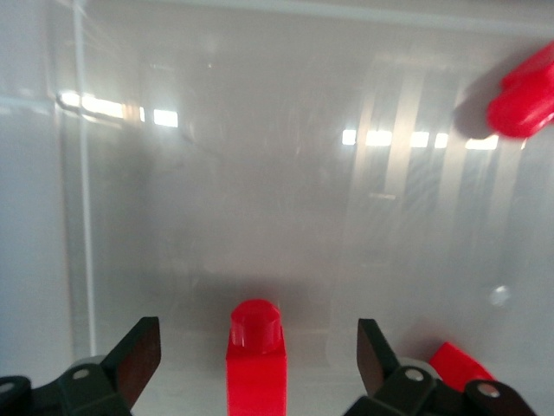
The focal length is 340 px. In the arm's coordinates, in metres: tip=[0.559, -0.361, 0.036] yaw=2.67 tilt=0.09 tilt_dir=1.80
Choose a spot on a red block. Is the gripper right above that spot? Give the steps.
Red block: pixel (257, 365)
Spot straight below the gripper: (258, 330)
Error right in the picture ≈ 0.000 m
Error up in the picture ≈ -0.015 m
Picture right, in the arm's axes = (cos(yaw), sin(yaw)) = (cos(2.67), sin(2.67)) = (-0.891, 0.454)
Picture up, in the arm's axes = (-sin(yaw), cos(yaw)) = (-0.454, -0.891)
Move = error right × picture right + error up × picture up = 0.000 × (-0.891, 0.454) + (-0.015) × (-0.454, -0.891) = (0.007, 0.013) m
Goal = tip + move = (0.559, -0.361) + (0.007, 0.013) = (0.566, -0.348) m
Length of the move = √(0.007² + 0.013²) = 0.015 m
Lined up (within 0.02 m)? 0.015 < 0.02, so yes
